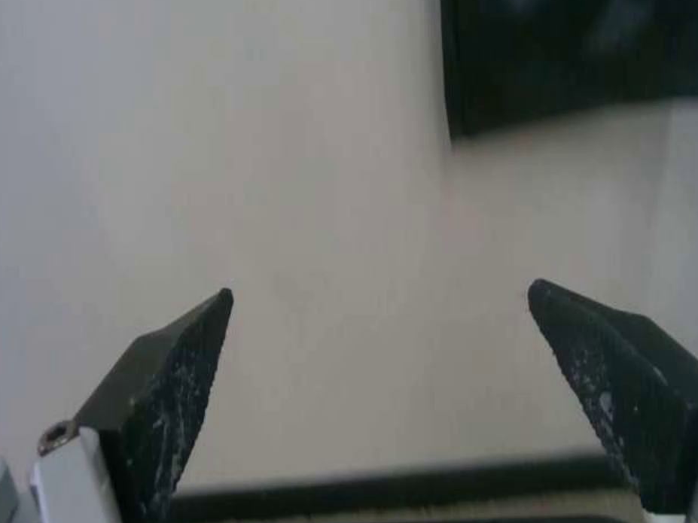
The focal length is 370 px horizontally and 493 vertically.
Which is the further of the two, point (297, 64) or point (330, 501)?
point (330, 501)

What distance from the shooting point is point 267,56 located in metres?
0.375

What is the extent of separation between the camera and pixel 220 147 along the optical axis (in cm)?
40.3

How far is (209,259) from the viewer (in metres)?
0.443

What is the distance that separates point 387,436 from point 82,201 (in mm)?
442

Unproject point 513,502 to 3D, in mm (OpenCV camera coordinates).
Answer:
(232, 255, 514)

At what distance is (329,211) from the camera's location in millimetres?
422

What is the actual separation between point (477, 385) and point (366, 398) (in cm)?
14.8

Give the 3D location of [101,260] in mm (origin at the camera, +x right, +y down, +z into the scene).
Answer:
(-304, -1, 450)

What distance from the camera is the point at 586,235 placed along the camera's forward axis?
17.36 inches

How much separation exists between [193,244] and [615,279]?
20.43 inches

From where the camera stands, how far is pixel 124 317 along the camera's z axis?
0.471 metres

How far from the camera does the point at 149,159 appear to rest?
40.9 centimetres

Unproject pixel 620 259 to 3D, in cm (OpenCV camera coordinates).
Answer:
(33.4, -0.2, 44.7)

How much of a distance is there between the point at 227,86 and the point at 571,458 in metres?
0.573

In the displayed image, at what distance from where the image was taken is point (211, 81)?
0.382 metres

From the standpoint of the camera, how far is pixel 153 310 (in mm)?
466

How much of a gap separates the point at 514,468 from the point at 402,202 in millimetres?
331

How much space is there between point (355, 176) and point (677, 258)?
1.315 feet
